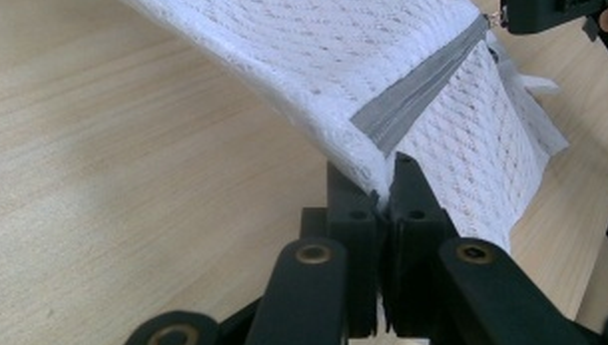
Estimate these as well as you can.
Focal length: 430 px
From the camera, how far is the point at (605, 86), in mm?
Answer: 428 millimetres
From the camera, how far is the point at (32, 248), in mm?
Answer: 125 millimetres
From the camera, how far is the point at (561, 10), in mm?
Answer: 176 millimetres
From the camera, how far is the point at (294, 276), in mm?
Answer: 68 millimetres
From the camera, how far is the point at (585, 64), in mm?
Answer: 418 millimetres
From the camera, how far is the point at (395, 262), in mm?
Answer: 80 millimetres
